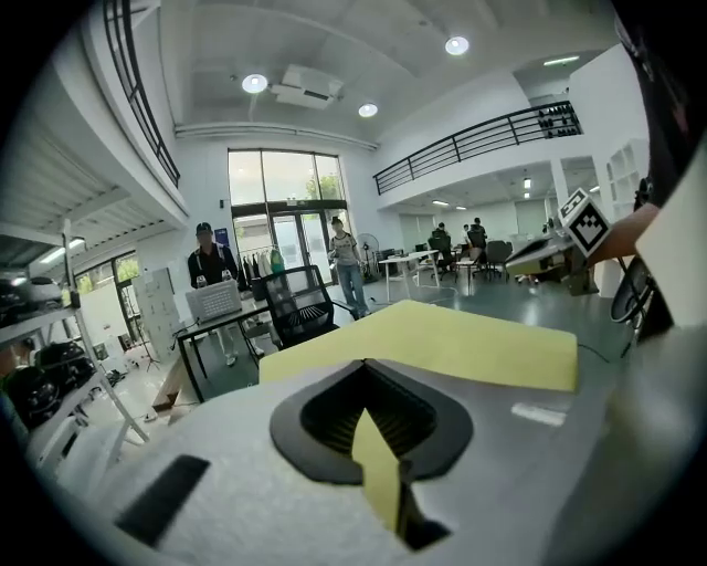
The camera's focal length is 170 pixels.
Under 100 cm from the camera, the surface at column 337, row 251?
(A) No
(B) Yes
A
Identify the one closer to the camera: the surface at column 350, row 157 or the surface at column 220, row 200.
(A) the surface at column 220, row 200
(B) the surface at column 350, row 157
A
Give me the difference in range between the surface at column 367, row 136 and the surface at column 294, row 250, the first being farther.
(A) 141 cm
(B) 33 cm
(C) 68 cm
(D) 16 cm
C
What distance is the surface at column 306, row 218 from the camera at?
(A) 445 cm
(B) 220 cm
A
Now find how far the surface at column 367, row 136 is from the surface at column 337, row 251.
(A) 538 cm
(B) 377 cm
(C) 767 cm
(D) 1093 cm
A
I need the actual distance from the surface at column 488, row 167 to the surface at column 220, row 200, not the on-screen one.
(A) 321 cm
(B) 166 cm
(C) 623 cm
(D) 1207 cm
C
